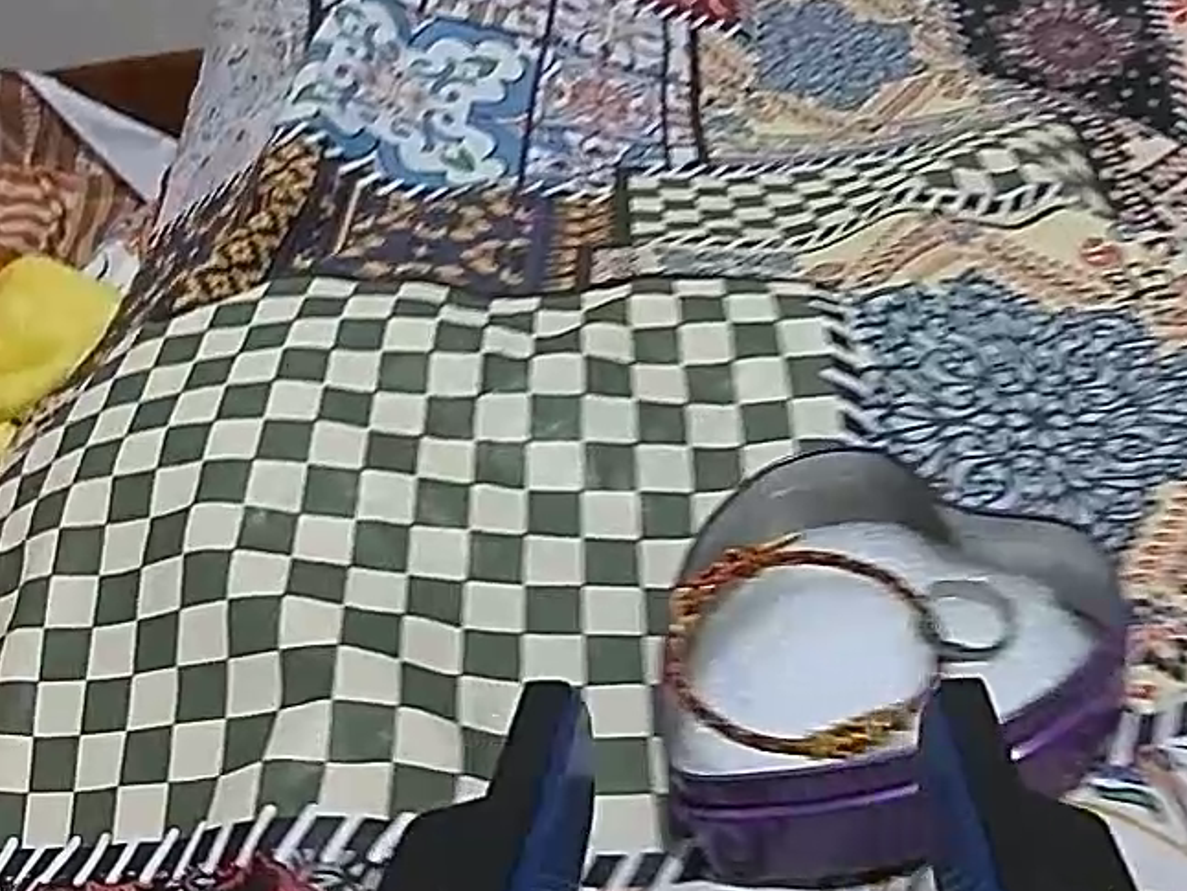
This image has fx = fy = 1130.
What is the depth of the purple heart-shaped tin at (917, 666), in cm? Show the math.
Real size ≈ 9.3 cm
Edge pixels: (662, 666), (1123, 666)
Apparent size = 1123 − 662 = 461 px
Distance = focal length × real size ÷ apparent size = 1130 × 9.3 ÷ 461 = 22.8 cm
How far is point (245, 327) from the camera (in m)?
0.318
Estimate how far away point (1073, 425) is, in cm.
33.8
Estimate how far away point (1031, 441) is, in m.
0.331
